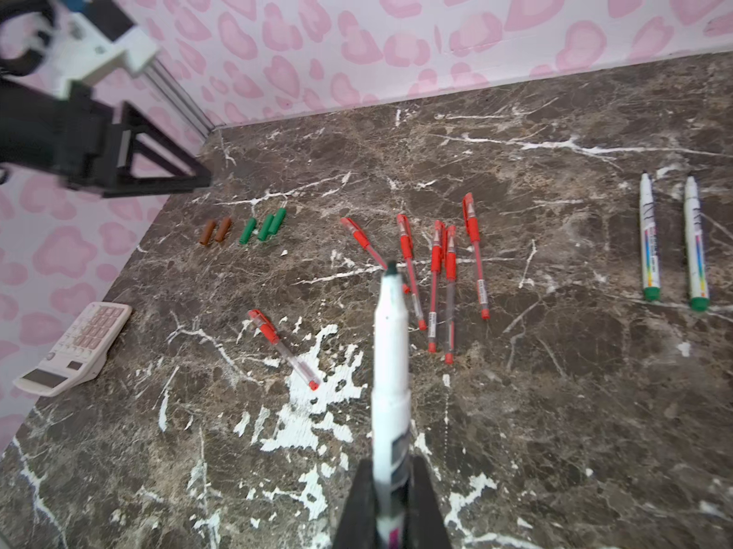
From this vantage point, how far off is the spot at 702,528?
7.2 in
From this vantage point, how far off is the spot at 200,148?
28.4 in
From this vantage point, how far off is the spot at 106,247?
26.0 in
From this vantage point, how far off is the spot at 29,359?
22.9 in
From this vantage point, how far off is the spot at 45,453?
18.3 in
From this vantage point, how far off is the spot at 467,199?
14.2 in
